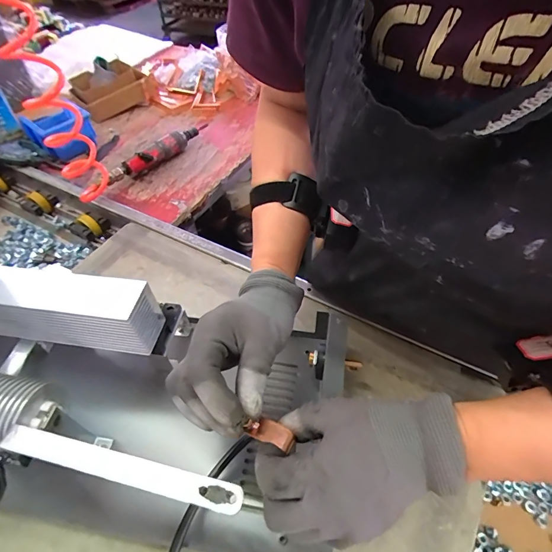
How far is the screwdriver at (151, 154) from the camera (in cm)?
75.7
